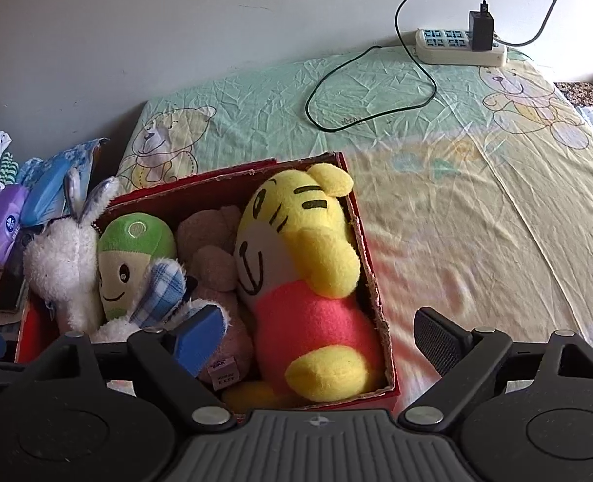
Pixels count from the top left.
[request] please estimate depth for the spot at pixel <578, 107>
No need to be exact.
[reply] 582 mm.
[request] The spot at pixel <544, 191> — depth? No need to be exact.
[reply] 371 mm.
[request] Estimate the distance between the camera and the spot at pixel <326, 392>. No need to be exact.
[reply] 172 mm.
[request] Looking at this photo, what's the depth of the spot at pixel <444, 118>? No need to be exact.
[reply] 474 mm.
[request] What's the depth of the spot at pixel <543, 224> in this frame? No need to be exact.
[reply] 349 mm.
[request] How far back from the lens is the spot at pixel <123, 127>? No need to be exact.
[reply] 711 mm.
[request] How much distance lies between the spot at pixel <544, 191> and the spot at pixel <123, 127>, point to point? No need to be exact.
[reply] 792 mm.
